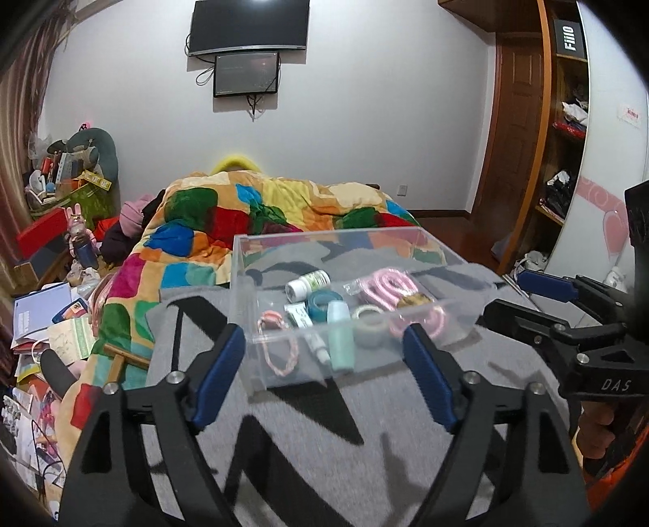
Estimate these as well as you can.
Looking through the camera, point (164, 172) is about 136.0 centimetres away.
Behind point (385, 417), at a greater camera distance, sits point (155, 283), by 26.8 centimetres.
Looking through the camera, point (432, 88) is about 150.8 centimetres away.
The camera is separated from point (532, 318) by 9.5 centimetres.
The camera is separated from point (253, 108) by 133.3 centimetres.
The camera sees point (162, 274) at a depth of 46.7 centimetres.
